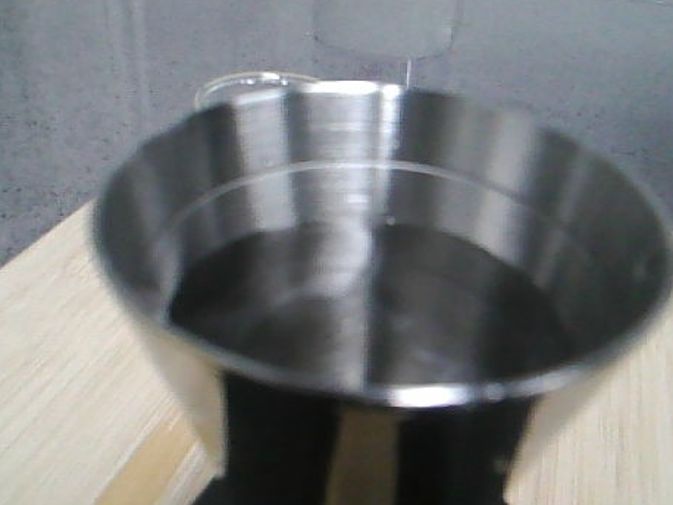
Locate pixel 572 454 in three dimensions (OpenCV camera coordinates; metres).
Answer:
(0.063, 0.054, 0.193)

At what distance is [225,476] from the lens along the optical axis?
74 mm

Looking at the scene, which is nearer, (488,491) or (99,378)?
(488,491)

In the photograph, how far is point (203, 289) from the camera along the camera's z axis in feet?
0.35

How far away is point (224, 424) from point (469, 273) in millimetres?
62

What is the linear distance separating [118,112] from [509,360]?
33.4 cm

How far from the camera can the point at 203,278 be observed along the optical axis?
10.7 cm

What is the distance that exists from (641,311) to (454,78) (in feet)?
1.39

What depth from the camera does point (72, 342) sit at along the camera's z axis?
0.22m

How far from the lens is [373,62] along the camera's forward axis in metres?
0.50

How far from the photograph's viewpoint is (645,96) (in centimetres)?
48.7

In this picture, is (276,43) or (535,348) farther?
(276,43)

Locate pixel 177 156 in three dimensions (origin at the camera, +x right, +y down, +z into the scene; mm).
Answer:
(-21, -13, 98)

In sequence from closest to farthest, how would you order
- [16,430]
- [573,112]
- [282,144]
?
[282,144] → [16,430] → [573,112]

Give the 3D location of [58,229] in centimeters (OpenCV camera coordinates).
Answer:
(-10.1, -0.8, 26.6)

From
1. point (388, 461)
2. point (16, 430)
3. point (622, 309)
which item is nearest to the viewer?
point (388, 461)

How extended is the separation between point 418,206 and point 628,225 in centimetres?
3.5

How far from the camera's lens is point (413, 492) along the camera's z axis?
6.4 centimetres

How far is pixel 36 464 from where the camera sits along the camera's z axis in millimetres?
180

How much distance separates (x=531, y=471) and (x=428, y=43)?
41.5 centimetres

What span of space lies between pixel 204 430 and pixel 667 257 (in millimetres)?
53

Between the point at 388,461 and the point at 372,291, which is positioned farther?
the point at 372,291

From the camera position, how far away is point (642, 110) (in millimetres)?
463
